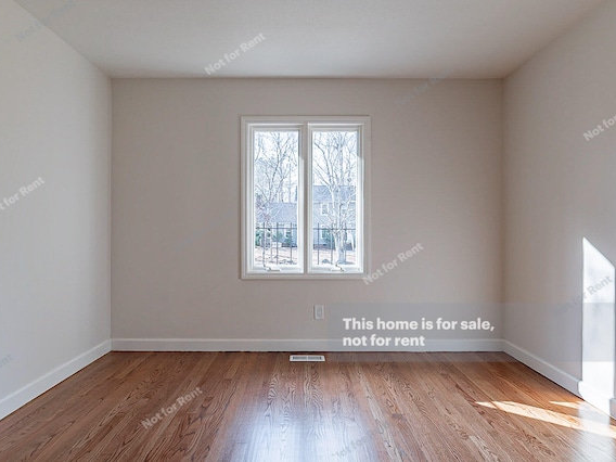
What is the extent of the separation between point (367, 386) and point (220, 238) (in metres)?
1.91

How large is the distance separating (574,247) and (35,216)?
371 centimetres

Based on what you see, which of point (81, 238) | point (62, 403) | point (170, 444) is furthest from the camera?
point (81, 238)

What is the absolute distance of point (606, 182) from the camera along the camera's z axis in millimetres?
3076

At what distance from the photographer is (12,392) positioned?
2992 mm

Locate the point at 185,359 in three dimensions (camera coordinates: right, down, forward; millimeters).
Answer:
(-1064, 1120, 4219)

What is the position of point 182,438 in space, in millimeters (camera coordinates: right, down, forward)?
(-677, 1121, 2614)

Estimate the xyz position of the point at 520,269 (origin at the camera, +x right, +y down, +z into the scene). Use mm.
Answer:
(1839, 334, 4269)

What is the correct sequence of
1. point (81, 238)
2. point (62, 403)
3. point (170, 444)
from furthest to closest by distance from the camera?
point (81, 238) → point (62, 403) → point (170, 444)

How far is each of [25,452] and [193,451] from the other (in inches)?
33.4

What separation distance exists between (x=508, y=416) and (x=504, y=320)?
1749mm

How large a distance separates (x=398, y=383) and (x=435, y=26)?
259 centimetres

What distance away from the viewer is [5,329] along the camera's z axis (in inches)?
115

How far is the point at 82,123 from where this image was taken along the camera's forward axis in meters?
3.98

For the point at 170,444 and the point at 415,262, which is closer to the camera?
the point at 170,444

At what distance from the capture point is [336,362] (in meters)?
4.19

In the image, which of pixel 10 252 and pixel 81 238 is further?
pixel 81 238

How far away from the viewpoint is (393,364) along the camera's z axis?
4.14 metres

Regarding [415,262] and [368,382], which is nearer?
[368,382]

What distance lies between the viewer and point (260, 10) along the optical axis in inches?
125

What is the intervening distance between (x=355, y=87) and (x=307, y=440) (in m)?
3.18

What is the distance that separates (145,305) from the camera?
452cm

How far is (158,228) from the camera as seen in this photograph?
178 inches
